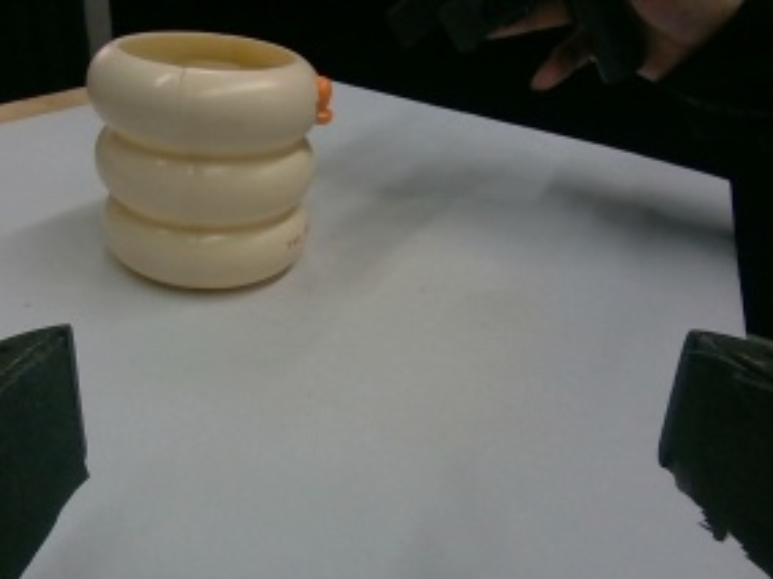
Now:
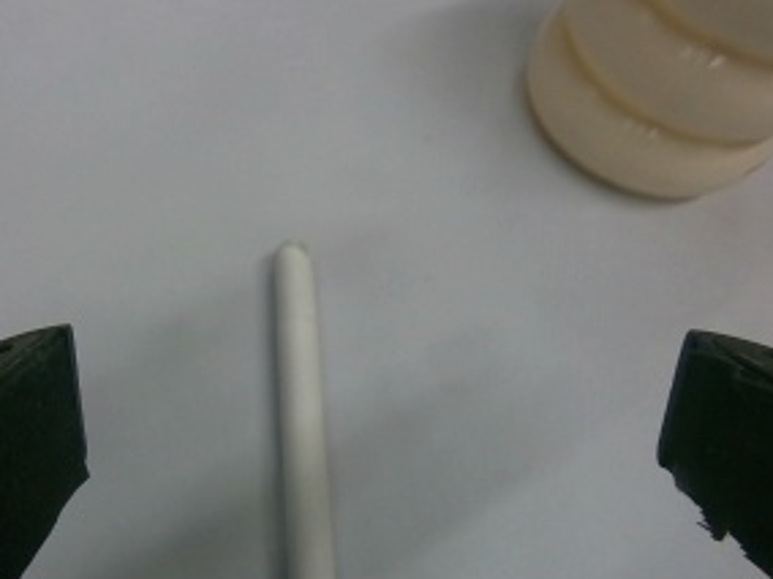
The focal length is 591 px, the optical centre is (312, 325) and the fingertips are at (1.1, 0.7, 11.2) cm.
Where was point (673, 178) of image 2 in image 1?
[236, 264]
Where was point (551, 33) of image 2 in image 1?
[103, 204]
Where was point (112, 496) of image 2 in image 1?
out of view
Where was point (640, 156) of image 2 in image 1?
[201, 255]
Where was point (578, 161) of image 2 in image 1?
[169, 282]
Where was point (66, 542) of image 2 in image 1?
out of view
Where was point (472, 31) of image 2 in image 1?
[58, 233]
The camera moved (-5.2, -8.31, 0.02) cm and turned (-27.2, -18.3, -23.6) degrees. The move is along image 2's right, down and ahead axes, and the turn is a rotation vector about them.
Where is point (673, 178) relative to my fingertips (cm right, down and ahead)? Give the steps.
In image 1: (236, 264)
Lens distortion: small
With the camera's turn undone = (236, 264) rotated by (27.2, 18.3, 23.6) degrees = (534, -47)
Shift in y = -47 - 178 = -225 px
Pixels from centre = -47 - 325 = -372 px
Depth = (focal length * move down - pixels from centre * move ahead) / shift = (591 * (-8.31) - (-372) * 0.02) / (-225) = (-4911.21 - (-7.44)) / (-225) = -4903.77 / (-225) = 21.8 cm
Right of the camera = (x - centre x) * depth / focal length = (673 - 312) * 21.8 / 591 = 13.3 cm
Down from the camera = (y - centre y) * depth / focal length = (178 - 325) * 21.8 / 591 = -5.4 cm
From the fingertips = (right, down, depth) - fingertips = (13.3, -5.4, 21.8) - (1.1, 0.7, 11.2) = (12.2, -6.1, 10.6) cm
Would closing now pinch that exact spot? no
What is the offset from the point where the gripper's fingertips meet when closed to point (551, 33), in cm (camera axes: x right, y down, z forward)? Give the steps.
In image 1: (103, 204)
Lens distortion: small
With the camera's turn undone = (103, 204) rotated by (27.2, 18.3, 23.6) degrees = (416, -184)
Shift in y = -184 - 33 = -217 px
Pixels from centre = -184 - 325 = -509 px
Depth = (focal length * move down - pixels from centre * move ahead) / shift = (591 * (-8.31) - (-509) * 0.02) / (-217) = (-4911.21 - (-10.18)) / (-217) = -4901.03 / (-217) = 22.6 cm
Right of the camera = (x - centre x) * depth / focal length = (551 - 312) * 22.6 / 591 = 9.1 cm
Down from the camera = (y - centre y) * depth / focal length = (33 - 325) * 22.6 / 591 = -11.2 cm
From the fingertips = (right, down, depth) - fingertips = (9.1, -11.2, 22.6) - (1.1, 0.7, 11.2) = (8.0, -11.9, 11.4) cm
Would closing now pinch that exact spot? no
